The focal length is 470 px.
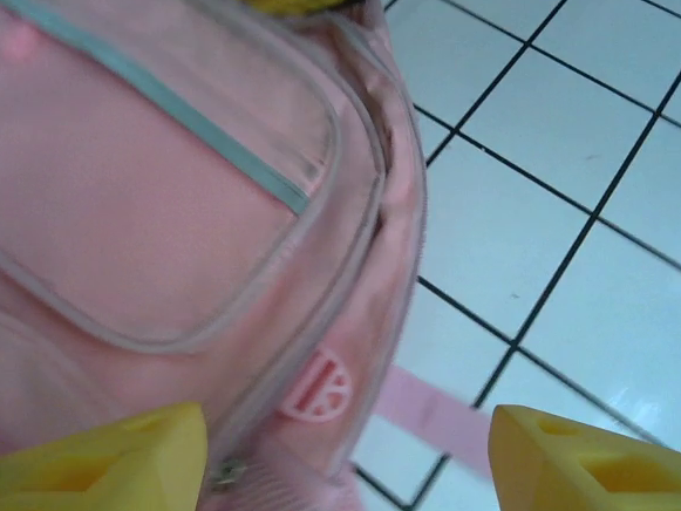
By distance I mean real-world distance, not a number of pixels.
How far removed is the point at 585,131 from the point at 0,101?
0.334 m

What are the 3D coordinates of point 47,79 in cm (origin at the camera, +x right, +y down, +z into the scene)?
(-13.9, -8.4, 21.8)

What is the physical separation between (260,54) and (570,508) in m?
0.228

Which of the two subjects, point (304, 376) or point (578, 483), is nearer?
point (578, 483)

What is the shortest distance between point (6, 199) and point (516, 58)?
324 millimetres

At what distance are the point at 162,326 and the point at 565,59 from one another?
32.2 cm

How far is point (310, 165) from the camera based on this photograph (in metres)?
0.208

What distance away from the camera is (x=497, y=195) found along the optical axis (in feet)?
0.929

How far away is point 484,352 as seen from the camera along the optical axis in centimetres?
24.4

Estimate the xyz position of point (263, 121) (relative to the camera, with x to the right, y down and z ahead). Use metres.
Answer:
(-0.036, -0.062, 0.215)

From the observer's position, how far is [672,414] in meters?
0.235

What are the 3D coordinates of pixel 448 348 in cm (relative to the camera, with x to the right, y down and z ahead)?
(5.7, 4.9, 24.5)

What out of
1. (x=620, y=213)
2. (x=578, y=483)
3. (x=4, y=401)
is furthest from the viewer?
(x=620, y=213)

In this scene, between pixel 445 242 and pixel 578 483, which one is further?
pixel 445 242

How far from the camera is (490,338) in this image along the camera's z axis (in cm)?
24.7

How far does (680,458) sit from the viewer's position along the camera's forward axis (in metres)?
0.069

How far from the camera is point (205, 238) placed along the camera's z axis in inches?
7.62

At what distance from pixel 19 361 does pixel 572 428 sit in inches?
7.34

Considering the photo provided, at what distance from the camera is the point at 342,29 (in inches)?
10.33

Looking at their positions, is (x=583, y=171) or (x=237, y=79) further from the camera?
(x=583, y=171)

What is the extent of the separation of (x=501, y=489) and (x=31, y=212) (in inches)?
8.07

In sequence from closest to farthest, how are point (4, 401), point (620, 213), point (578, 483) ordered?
point (578, 483) < point (4, 401) < point (620, 213)

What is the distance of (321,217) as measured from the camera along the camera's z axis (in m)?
0.208
